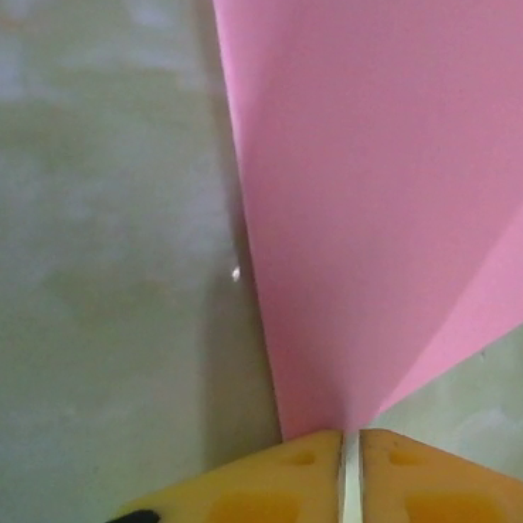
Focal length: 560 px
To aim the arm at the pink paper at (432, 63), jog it 1.1 centimetres right and 5.7 centimetres up.
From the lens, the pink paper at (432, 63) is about 8.0 centimetres away.
